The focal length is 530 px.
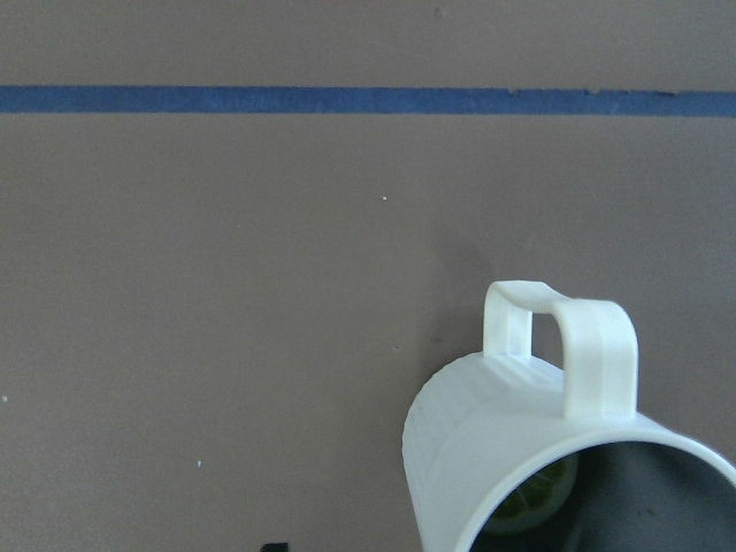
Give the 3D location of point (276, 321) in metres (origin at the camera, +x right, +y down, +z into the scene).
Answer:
(-0.036, 0.017, 0.210)

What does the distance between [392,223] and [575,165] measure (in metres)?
0.076

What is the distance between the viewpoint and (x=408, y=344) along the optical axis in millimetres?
214

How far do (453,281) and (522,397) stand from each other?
63 mm

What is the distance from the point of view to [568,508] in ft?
0.663

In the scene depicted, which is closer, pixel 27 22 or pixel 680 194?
pixel 27 22

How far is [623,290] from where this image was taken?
0.217 m

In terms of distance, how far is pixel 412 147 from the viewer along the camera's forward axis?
20.7cm

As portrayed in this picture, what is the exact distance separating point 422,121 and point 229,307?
104mm

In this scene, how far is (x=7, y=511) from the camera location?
210 mm

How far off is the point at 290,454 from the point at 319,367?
38 mm

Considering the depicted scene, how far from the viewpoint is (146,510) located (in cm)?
21.4

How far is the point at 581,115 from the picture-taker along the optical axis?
8.24 inches

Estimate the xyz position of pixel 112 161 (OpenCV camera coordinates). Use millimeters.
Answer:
(-96, -44, 200)

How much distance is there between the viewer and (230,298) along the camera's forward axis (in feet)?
0.682

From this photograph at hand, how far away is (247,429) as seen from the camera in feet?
0.699

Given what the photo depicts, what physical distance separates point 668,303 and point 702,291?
0.049ft

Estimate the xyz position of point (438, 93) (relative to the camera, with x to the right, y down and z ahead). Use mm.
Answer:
(27, -71, 205)

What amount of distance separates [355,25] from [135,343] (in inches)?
5.81
